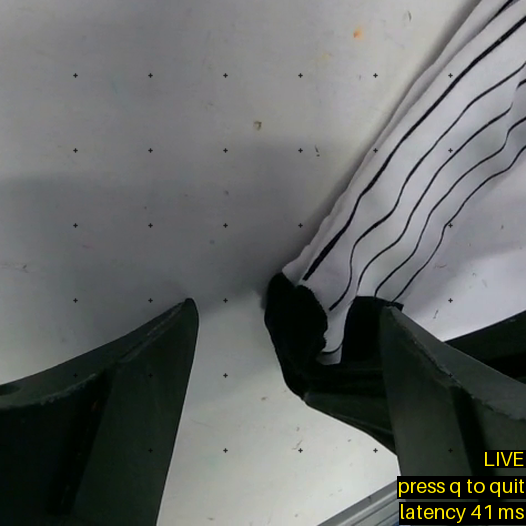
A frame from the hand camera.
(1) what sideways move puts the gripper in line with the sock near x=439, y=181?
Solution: Something like 2.5 inches right.
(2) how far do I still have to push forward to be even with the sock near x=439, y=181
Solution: Roughly 2.5 inches.
